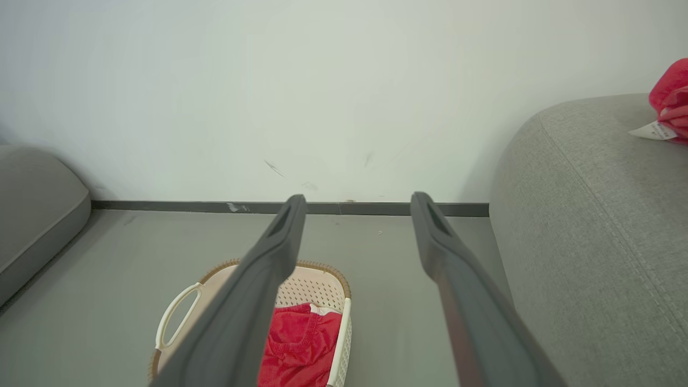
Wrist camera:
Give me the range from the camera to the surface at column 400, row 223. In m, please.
Roughly 0.690 meters

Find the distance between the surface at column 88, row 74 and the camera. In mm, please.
Roughly 608 millimeters

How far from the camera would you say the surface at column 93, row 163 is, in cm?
Roughly 84.3 centimeters

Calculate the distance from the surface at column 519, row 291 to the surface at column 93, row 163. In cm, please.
Roughly 118.4 centimeters

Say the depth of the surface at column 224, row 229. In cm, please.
Roughly 80.4 centimeters

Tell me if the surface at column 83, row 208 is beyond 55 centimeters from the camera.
Yes

